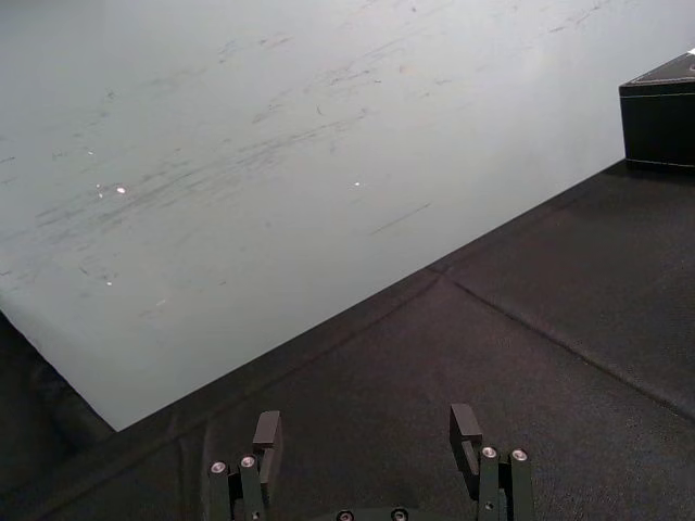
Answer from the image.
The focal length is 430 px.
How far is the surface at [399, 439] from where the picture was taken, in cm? 34.2cm
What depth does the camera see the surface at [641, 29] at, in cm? 74.2cm
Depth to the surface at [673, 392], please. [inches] 10.4in
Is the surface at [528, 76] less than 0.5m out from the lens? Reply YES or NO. NO
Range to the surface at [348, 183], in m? 0.669m
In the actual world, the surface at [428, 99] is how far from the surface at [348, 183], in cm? 18.1cm
